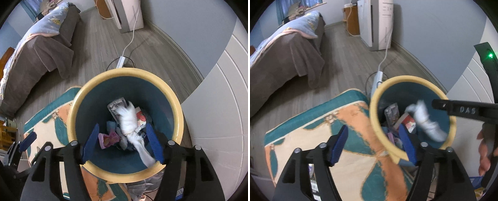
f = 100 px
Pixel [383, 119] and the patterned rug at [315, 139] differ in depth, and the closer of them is the patterned rug at [315, 139].
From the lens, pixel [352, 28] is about 106.0 cm away.
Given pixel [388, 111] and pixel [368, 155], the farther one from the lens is pixel [388, 111].
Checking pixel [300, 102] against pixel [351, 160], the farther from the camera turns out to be pixel [300, 102].
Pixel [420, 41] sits 55.3 cm from the camera.
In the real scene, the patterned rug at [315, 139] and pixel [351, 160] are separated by 12.0 cm, point to point.
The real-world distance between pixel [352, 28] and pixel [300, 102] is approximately 121.2 cm.
